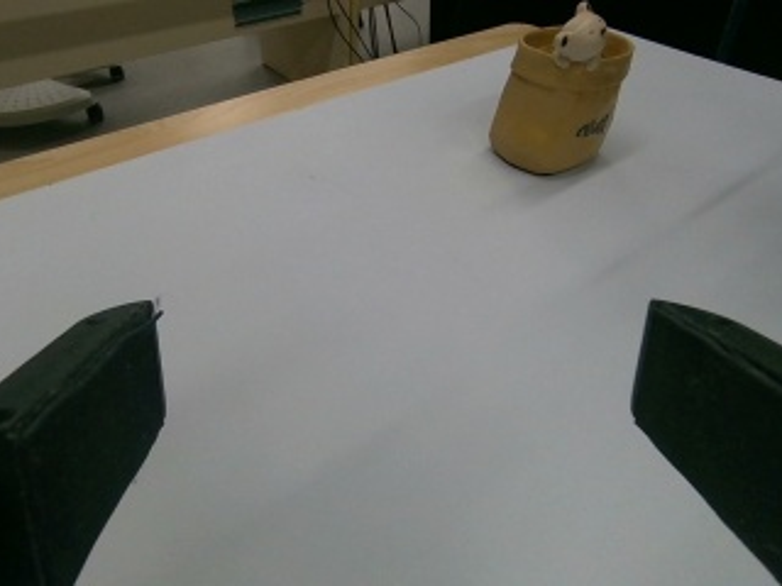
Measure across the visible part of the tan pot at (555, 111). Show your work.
True size: about 7.2 cm
Edges: (509, 81), (611, 115)
Size in pixels = sqrt((611 - 509)^2 + (115 - 81)^2) = 108 px
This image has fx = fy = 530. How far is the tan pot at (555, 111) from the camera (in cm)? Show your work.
Depth = focal length * true size / size in pixels = 530 * 7.2 / 108 = 35.3 cm
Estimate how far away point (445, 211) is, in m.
0.337
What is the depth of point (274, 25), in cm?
152.0
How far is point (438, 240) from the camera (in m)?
0.317
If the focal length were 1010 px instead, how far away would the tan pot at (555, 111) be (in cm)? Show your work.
Depth = focal length * true size / size in pixels = 1010 * 7.2 / 108 = 67.3 cm
